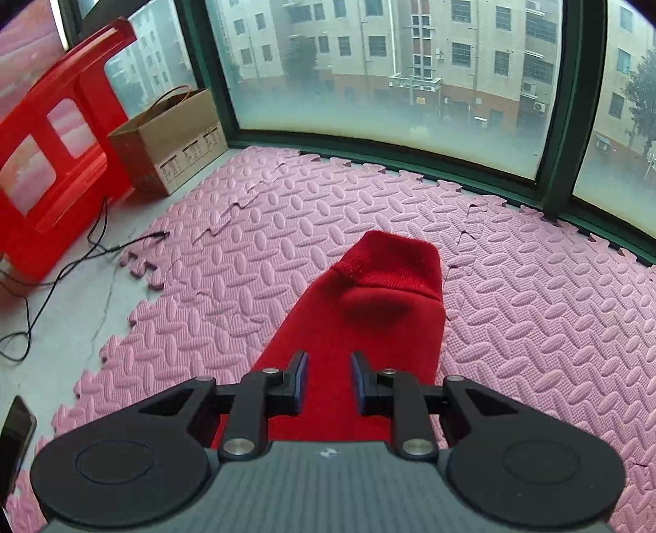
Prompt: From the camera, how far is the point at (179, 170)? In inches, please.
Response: 18.6 in

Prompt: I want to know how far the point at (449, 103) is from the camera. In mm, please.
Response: 340 mm

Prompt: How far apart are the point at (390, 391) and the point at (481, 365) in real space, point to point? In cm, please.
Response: 15.7 cm

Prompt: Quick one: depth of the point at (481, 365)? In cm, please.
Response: 21.4 cm

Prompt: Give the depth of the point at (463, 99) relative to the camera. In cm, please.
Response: 32.4 cm

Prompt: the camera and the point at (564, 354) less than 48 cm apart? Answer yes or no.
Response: yes

